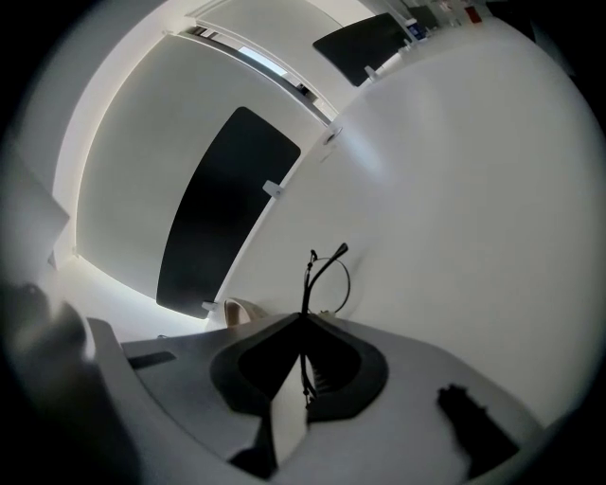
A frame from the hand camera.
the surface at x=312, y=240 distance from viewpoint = 20 cm
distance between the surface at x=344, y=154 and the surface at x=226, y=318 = 38 cm
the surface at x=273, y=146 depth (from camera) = 37 cm
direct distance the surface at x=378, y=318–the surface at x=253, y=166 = 45 cm
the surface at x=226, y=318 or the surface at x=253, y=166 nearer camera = the surface at x=226, y=318
